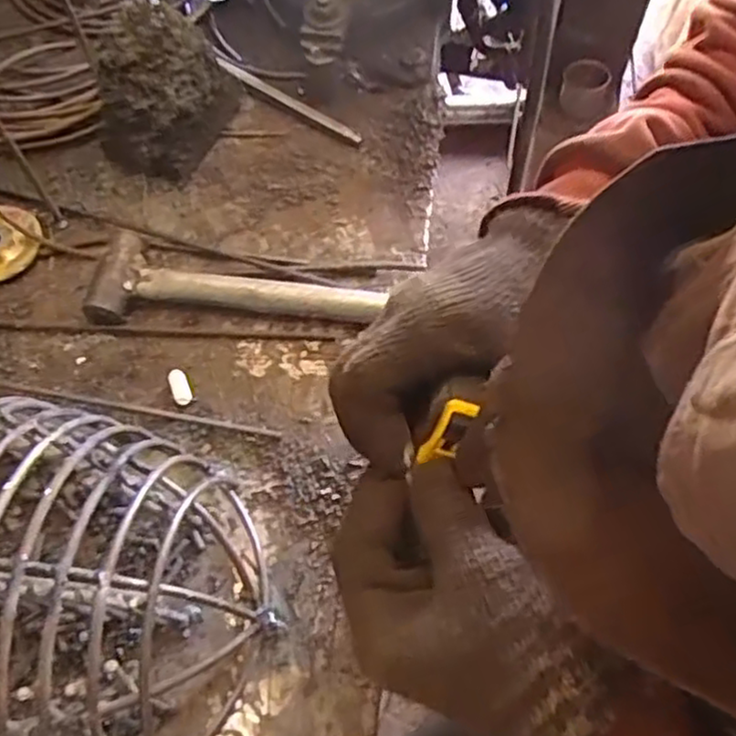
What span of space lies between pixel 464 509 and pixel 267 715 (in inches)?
7.34

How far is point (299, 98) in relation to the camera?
0.629m

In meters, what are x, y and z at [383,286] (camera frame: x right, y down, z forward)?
(0.012, -0.062, 0.537)

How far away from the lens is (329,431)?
1.583 feet

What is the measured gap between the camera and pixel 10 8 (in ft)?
2.208

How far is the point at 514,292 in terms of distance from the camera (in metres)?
0.326

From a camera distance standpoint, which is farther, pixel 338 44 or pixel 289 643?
pixel 338 44

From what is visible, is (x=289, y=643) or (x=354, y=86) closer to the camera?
(x=289, y=643)

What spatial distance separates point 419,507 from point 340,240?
29.5 centimetres

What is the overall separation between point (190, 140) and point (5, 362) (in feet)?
0.745

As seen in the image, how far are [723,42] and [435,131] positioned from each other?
25.6 cm

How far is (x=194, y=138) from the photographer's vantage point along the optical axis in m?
0.579

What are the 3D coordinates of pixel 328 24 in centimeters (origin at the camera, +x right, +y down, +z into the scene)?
(-3.3, -28.1, 58.2)

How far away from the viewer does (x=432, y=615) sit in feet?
0.940

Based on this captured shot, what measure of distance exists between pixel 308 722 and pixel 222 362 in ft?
0.809

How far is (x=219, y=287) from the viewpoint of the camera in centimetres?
52.0

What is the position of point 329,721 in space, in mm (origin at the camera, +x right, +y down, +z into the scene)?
(-22, 197, 389)

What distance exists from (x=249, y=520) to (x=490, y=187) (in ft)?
4.502

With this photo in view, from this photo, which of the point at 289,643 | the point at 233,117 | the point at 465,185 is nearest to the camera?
the point at 289,643

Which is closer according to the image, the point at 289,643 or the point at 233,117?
the point at 289,643

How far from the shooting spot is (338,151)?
60.4cm

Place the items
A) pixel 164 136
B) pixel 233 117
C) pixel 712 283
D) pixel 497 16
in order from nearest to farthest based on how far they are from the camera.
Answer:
pixel 712 283, pixel 164 136, pixel 233 117, pixel 497 16

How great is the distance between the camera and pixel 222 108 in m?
0.601
